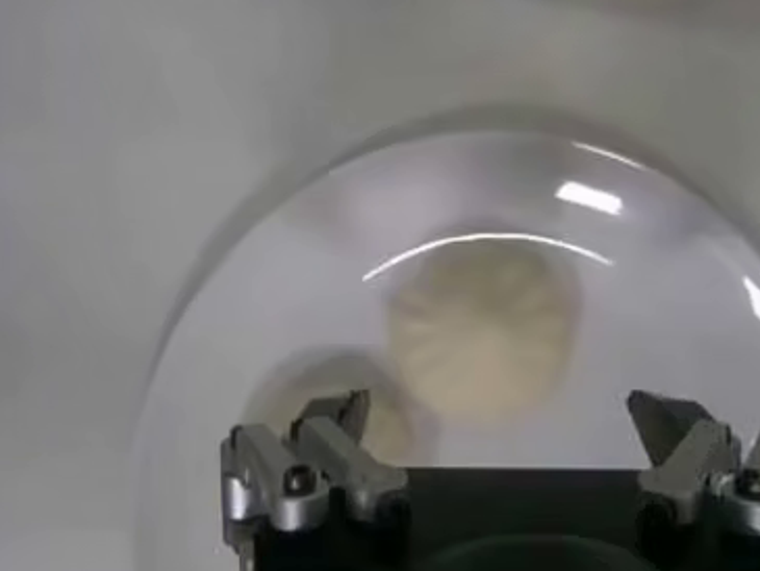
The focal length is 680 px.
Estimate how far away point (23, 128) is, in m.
0.302
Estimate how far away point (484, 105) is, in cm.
32.6
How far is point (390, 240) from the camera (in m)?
0.300
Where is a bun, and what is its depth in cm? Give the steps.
Location: (475, 334)
Edge pixels: (388, 331), (575, 331)
Size in the image = 575 - 388 = 187 px
Real size: about 8.5 cm
Distance from the camera = focal length * real size / size in the image = 680 * 8.5 / 187 = 30.9 cm
